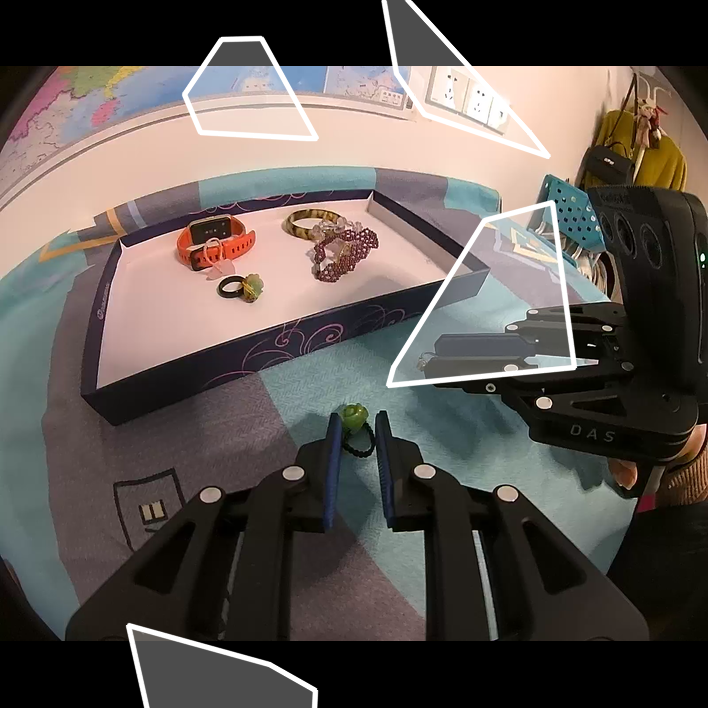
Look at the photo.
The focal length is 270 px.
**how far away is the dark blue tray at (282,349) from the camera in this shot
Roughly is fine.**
About 14 cm

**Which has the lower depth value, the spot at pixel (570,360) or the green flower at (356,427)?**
The green flower at (356,427)

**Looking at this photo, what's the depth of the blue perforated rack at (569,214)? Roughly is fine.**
About 57 cm

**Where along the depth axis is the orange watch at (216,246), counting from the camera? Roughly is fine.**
About 19 cm

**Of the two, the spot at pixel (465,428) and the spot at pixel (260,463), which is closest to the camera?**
The spot at pixel (260,463)

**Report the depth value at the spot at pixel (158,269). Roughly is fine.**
About 19 cm

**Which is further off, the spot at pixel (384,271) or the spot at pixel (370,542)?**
The spot at pixel (384,271)

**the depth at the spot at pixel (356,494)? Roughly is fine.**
About 11 cm

